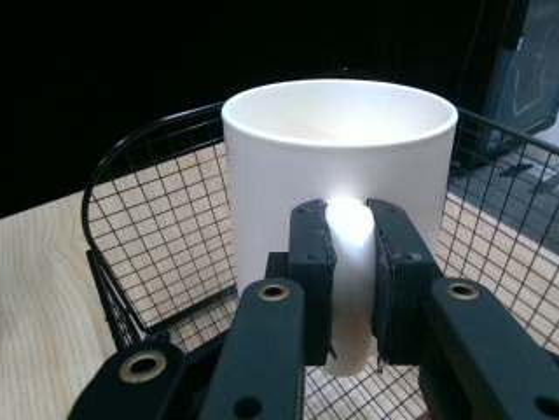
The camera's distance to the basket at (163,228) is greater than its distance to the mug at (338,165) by 31.6 centimetres.
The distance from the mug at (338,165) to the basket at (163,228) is 34.4 centimetres.
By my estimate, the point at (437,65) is 116.9 centimetres from the camera.
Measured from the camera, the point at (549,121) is 149.5 centimetres away.
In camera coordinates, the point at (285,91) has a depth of 16.3 centimetres.
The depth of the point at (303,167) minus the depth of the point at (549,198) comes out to -110.6 centimetres.
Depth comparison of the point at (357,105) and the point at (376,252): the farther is the point at (357,105).
